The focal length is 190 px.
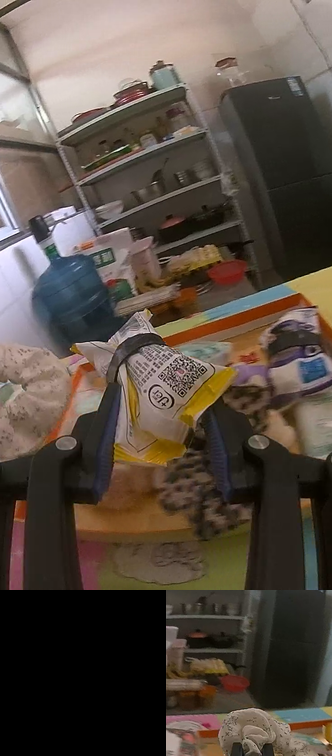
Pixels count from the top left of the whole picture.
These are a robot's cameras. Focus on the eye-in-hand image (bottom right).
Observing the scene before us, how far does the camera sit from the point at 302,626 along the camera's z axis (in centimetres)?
191.5

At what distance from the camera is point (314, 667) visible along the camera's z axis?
2.142 meters

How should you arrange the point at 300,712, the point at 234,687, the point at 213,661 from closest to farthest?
the point at 300,712
the point at 234,687
the point at 213,661

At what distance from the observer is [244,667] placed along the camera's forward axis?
2040 millimetres

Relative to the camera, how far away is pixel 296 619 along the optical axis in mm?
1866

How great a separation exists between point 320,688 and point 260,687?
2.458 feet

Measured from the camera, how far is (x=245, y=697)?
1129 mm

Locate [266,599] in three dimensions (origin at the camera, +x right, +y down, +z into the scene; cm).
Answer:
(18.0, -79.7, 198.1)

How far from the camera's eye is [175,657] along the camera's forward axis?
1.324 meters

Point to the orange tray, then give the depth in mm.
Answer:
(308, 724), 338 mm

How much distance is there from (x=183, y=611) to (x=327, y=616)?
62.67 inches

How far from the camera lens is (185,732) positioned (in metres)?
0.242

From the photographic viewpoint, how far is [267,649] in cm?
191.6

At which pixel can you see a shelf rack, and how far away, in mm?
(201,609), 1899 mm

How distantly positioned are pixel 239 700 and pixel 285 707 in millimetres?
1224

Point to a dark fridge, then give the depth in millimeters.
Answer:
(289, 634), 1905 millimeters

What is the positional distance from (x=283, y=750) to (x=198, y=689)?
846 millimetres

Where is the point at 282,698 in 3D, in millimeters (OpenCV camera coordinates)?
(371, 278, 2122)

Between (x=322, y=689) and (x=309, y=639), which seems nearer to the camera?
(x=309, y=639)

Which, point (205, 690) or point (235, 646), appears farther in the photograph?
point (235, 646)

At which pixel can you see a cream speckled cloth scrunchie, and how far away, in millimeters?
(258,732), 120 millimeters
